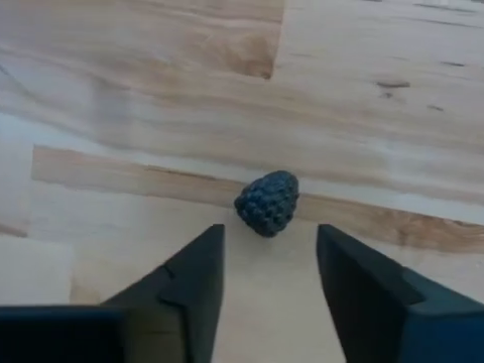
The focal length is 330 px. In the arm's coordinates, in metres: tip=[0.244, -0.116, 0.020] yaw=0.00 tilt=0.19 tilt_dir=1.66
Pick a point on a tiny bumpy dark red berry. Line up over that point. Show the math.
Tiny bumpy dark red berry: pixel (267, 203)
Going straight down, the gripper lands at: (275, 227)
Error right in the image ≈ -0.003 m
Error up in the image ≈ 0.009 m
Image right, in the arm's axes = (cos(yaw), sin(yaw)) = (cos(0.00), sin(0.00)) = (1.000, 0.000)
Image up, in the arm's axes = (-sin(yaw), cos(yaw)) = (0.000, 1.000)
Move = error right × image right + error up × image up = -0.003 × (1.000, 0.000) + 0.009 × (0.000, 1.000) = (-0.003, 0.009) m
Goal = tip + move = (0.244, -0.116) + (-0.003, 0.009) = (0.241, -0.107) m
Distance to move = √((-0.003)² + 0.009²) = 0.009 m
Lined up to begin with (within 0.02 m)? 0.009 < 0.02, so yes
